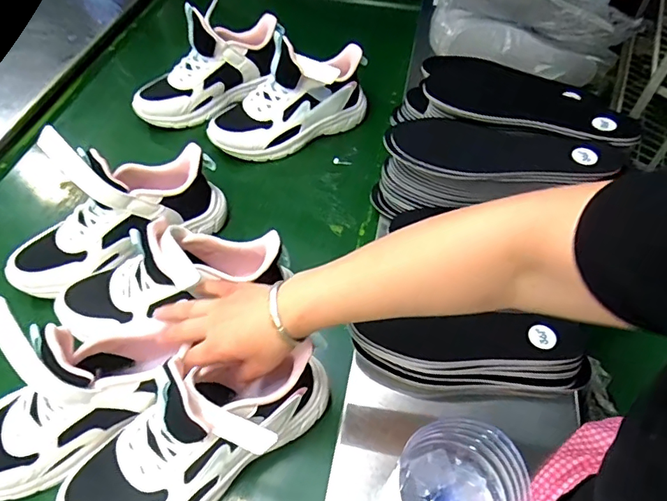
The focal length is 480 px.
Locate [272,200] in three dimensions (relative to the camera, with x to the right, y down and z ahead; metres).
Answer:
(-0.087, -0.072, 0.696)

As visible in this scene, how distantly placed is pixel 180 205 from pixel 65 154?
0.442 feet

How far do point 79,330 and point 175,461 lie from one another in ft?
0.672

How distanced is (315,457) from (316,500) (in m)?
0.038

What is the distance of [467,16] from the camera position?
0.831 metres

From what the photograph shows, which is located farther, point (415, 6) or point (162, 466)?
point (415, 6)

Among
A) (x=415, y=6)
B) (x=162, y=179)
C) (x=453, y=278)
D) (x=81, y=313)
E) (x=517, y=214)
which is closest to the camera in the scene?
(x=517, y=214)

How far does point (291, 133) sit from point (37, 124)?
43.1 cm

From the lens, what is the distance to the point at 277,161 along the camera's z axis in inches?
29.54

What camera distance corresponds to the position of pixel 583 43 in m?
0.810

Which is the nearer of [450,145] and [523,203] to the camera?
[523,203]

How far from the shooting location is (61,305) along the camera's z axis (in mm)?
529

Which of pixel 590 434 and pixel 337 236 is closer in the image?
pixel 590 434

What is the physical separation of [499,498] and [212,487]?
0.257 m

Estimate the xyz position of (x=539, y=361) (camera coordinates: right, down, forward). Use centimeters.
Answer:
(20.4, 11.0, 46.7)

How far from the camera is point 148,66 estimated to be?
121.4cm

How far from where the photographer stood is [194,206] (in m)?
0.615

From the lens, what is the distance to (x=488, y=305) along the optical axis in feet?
1.059

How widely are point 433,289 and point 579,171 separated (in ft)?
1.000

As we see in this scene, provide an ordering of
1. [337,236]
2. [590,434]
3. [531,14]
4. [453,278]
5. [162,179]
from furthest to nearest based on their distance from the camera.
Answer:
[531,14]
[337,236]
[162,179]
[590,434]
[453,278]

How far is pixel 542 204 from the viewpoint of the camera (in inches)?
10.89

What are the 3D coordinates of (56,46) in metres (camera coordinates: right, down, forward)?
(-0.478, -0.350, 0.857)

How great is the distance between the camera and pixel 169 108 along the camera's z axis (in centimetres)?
76.0
